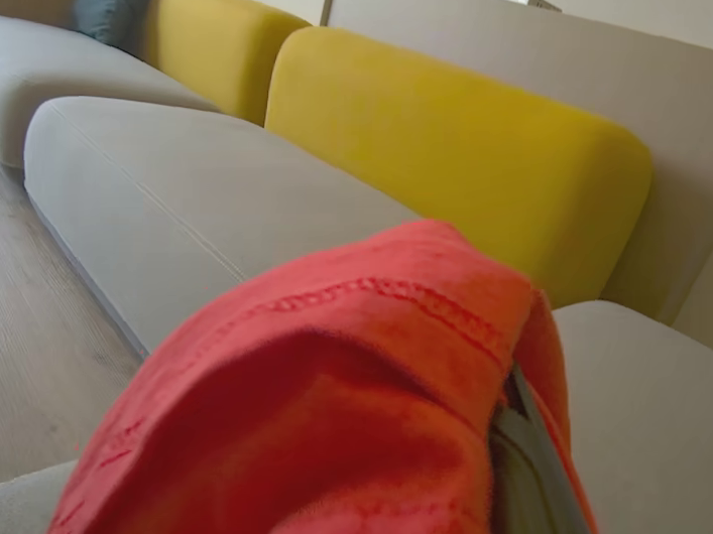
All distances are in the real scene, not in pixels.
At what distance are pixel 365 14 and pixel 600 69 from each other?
85.7 cm

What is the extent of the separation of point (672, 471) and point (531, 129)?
0.66 meters

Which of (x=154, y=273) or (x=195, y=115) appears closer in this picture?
(x=154, y=273)

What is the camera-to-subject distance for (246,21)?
1.57 metres

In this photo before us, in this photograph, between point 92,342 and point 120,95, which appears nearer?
point 92,342

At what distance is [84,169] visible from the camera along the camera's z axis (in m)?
0.95

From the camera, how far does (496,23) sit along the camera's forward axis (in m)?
1.28

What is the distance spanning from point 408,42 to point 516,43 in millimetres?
383

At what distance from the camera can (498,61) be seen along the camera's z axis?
128.3 cm

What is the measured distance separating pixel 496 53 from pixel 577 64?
243 millimetres

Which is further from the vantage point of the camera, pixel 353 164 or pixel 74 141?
pixel 353 164

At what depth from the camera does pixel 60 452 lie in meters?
0.78

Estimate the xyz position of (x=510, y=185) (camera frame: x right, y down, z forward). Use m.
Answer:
(0.295, -0.158, 0.926)

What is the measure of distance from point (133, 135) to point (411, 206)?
55.4 cm

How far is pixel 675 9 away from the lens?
3.712ft

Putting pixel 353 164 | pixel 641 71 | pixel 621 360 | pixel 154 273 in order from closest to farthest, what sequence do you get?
pixel 621 360 < pixel 154 273 < pixel 641 71 < pixel 353 164

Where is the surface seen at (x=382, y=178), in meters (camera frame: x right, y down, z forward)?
(0.063, -0.207, 1.183)

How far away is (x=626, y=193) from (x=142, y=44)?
1.87 metres

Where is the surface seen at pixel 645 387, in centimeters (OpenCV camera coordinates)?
(34.6, 14.7, 54.7)

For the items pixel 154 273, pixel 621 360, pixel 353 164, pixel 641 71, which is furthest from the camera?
pixel 353 164

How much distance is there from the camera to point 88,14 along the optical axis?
204.5cm

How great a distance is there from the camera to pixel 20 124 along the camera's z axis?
4.391 feet

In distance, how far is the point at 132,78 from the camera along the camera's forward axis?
1.52 m
